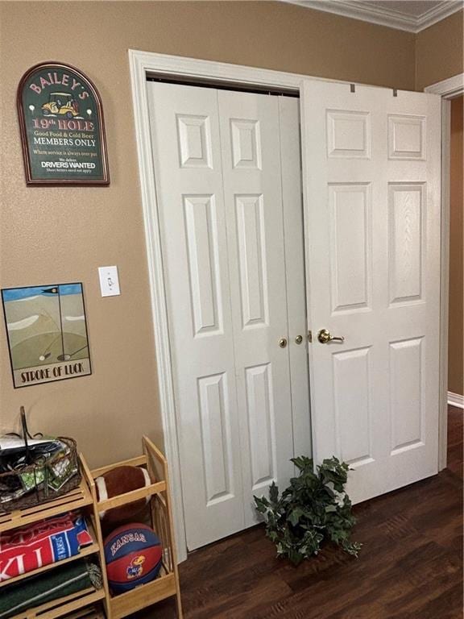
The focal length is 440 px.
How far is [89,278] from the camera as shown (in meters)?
1.72

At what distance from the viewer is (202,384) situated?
199cm

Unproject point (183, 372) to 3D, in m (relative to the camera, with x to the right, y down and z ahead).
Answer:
(-0.21, 0.28, 1.94)

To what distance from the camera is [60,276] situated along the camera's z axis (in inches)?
65.6

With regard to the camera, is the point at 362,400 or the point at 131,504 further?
the point at 362,400

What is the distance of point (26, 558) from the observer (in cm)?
137

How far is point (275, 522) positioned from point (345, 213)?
1476 millimetres

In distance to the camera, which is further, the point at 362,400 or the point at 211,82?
the point at 362,400

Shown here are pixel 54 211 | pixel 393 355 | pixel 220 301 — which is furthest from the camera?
pixel 393 355

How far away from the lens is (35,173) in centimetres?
158

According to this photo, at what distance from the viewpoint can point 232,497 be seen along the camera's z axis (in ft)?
6.97

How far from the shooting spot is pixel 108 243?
5.71ft

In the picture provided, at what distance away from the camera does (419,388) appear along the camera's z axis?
8.00 ft

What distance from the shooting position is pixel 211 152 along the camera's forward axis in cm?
188

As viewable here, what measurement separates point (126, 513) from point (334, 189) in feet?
5.42

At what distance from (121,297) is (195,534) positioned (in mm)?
1146

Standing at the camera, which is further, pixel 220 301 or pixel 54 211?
pixel 220 301

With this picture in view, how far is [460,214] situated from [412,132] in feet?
4.44

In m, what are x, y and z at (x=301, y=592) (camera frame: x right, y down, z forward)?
(0.28, 1.14, 1.78)

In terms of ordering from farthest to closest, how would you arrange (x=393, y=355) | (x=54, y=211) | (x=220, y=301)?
(x=393, y=355) → (x=220, y=301) → (x=54, y=211)

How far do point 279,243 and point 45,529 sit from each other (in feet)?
4.84

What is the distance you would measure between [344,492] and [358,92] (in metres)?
1.90

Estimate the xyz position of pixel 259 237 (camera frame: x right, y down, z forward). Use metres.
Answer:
(0.13, -0.33, 2.05)
